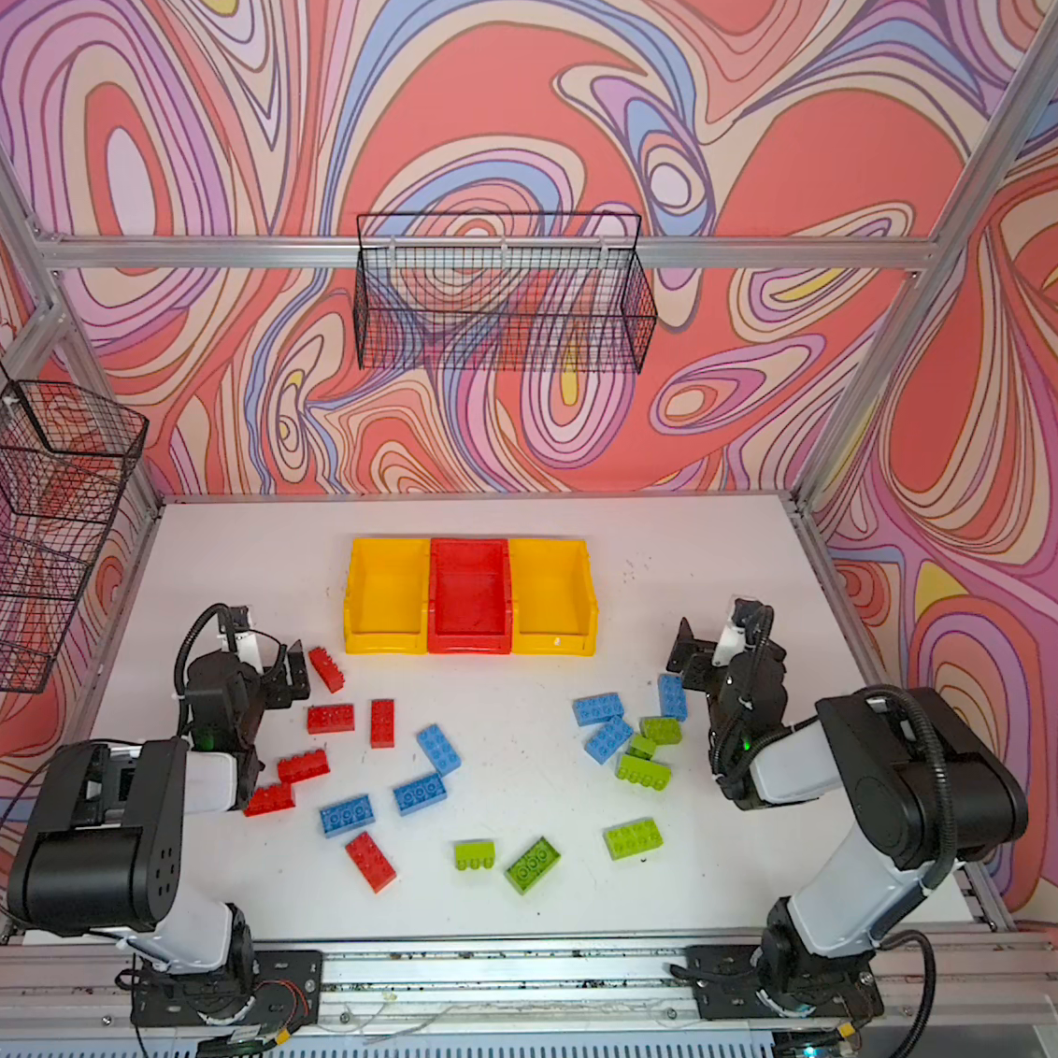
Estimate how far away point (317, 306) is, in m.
1.017
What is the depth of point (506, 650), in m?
0.995
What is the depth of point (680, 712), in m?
0.954
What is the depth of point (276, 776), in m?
0.883
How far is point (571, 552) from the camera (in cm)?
107.7
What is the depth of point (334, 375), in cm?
110.6
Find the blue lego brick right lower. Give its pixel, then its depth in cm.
(604, 740), 92.3 cm
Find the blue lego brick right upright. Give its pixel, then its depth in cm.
(672, 691), 97.1 cm
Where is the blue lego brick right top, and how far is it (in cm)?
(591, 708), 95.1 cm
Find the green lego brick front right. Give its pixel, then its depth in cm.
(625, 839), 84.2 cm
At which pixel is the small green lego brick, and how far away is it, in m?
(657, 729), 0.935 m
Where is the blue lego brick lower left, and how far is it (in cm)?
(354, 812), 85.7 cm
